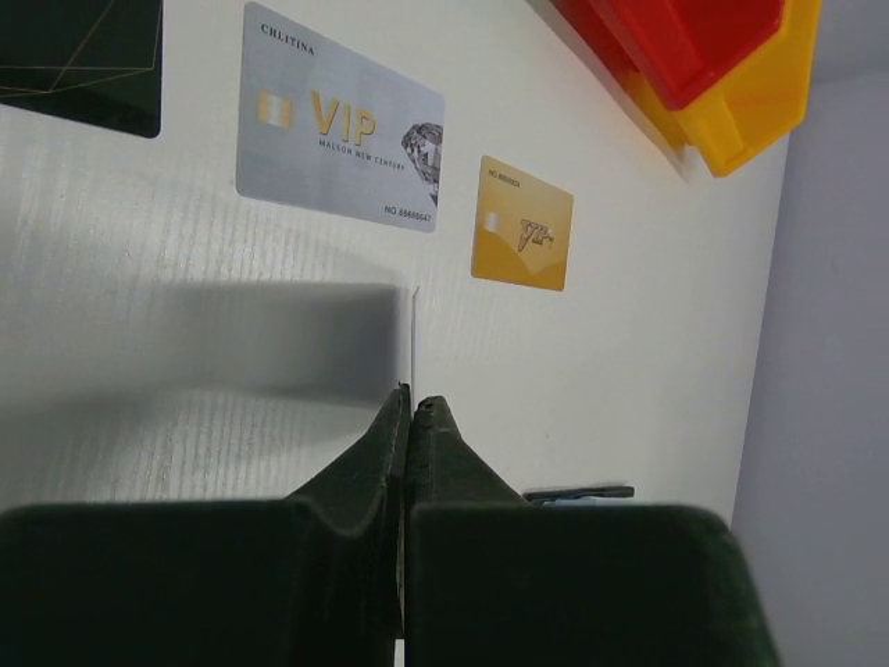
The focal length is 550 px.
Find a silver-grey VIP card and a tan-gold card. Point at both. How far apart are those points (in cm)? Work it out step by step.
Silver-grey VIP card: pixel (341, 135), depth: about 17.8 cm
Tan-gold card: pixel (522, 216), depth: about 26.6 cm
Gap in the image plane: about 7.2 cm
Depth gap = 26.6 - 17.8 = 8.8 cm
Distance = sqrt(gap in the image plane^2 + depth gap^2) = sqrt(7.2^2 + 8.8^2) = 11.4 cm
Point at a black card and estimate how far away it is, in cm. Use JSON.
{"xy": [78, 59], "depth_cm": 12.1}
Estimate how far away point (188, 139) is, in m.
0.141
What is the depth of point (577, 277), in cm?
31.6
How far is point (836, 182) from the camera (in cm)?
73.7
